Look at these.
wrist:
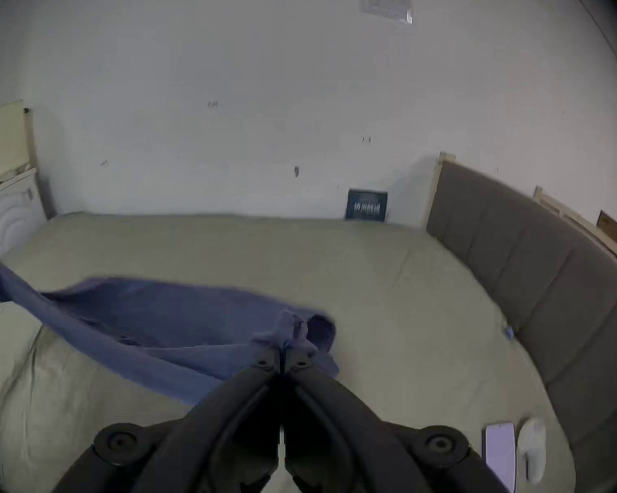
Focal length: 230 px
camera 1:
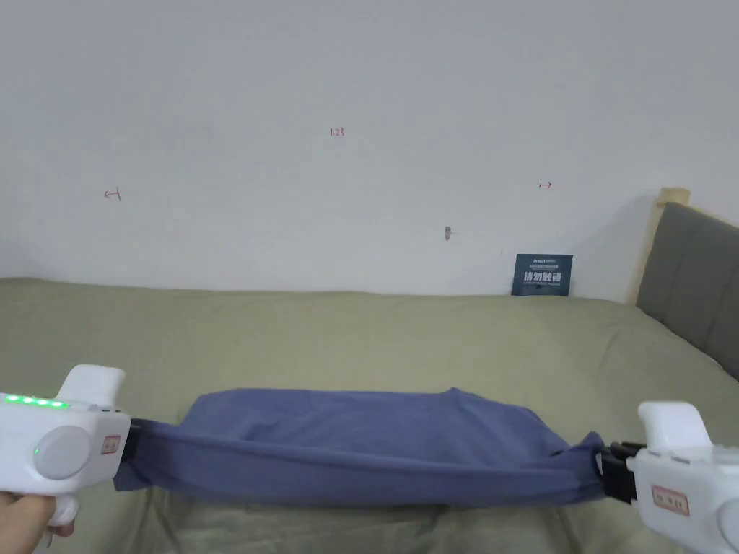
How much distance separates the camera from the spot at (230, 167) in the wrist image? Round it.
about 88 centimetres
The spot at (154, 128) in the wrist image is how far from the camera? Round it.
about 76 centimetres
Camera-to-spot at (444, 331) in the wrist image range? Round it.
about 40 centimetres
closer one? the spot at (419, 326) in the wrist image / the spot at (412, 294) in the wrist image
the spot at (419, 326) in the wrist image
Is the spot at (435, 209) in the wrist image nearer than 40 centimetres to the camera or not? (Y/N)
N
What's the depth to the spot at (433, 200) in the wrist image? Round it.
about 86 centimetres
